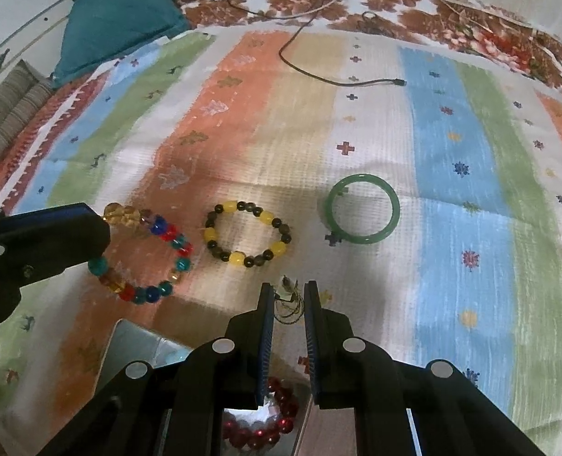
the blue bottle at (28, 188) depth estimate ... Not in the image.
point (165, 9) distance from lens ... 56.0 centimetres.
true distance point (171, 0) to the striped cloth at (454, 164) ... 89.7 centimetres.
